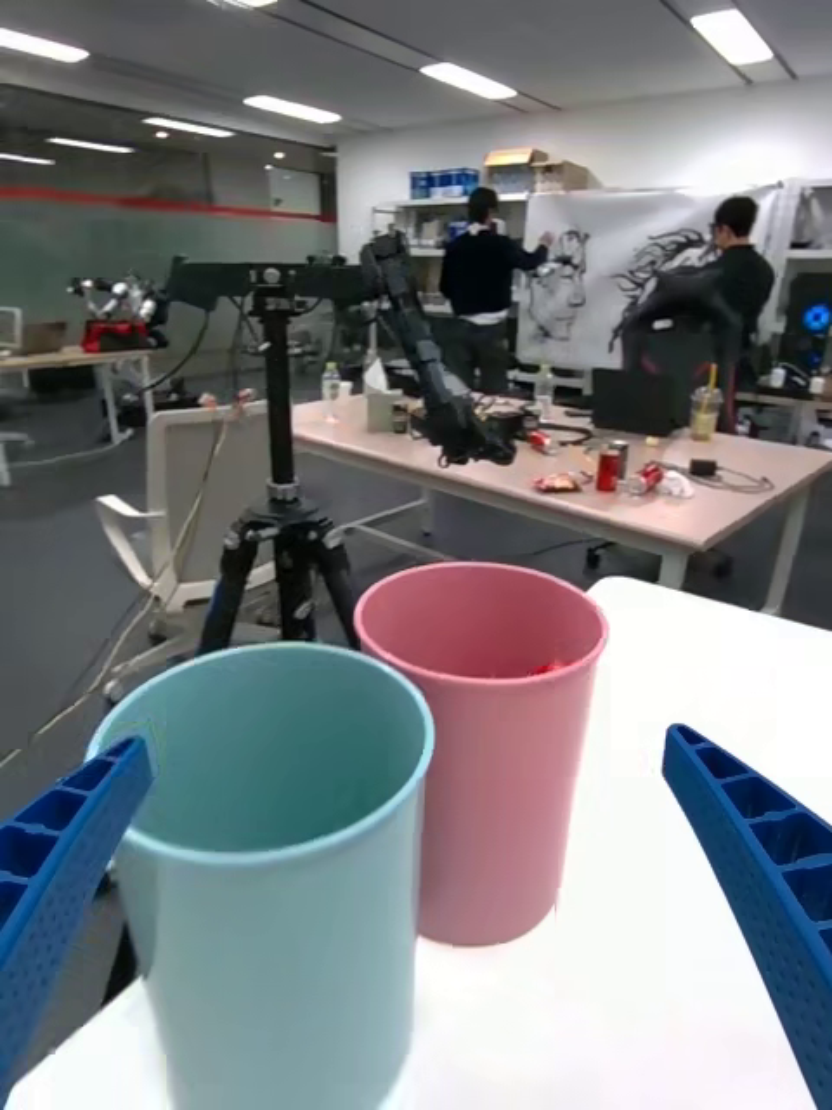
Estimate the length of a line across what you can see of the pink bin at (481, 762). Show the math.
Actual span: about 26.2 cm
Edge pixels: (468, 562), (543, 918)
Apparent span = sqrt((543 - 468)^2 + (918 - 562)^2) = 364 px
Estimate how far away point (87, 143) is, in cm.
631.4
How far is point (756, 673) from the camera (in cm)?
78.7
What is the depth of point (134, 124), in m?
6.558
